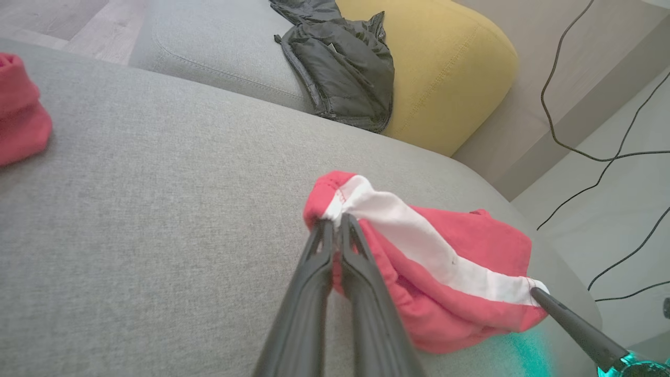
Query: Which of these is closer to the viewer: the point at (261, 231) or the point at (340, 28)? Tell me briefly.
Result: The point at (261, 231), by the look of it.
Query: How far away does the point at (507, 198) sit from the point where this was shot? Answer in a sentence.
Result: It's 862 millimetres away.
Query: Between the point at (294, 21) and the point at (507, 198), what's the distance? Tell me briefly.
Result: Close to 955 millimetres.
